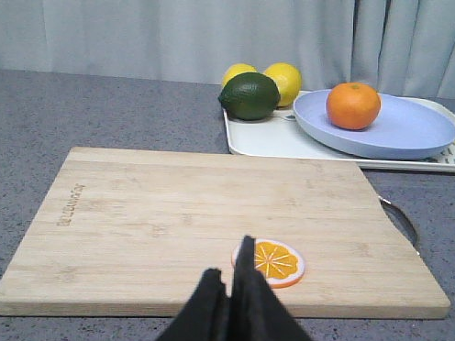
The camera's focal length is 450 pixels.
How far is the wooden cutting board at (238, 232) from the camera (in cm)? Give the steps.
Real size ≈ 32.4 cm
Opposite edges: (27, 231), (400, 234)
Size in pixels = √((400 - 27)² + (234 - 231)²) = 373 px
Depth = focal length × real size / size in pixels = 450 × 32.4 / 373 = 39.1 cm
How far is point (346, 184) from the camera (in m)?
0.488
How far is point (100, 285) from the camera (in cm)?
32.2
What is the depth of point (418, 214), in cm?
47.9
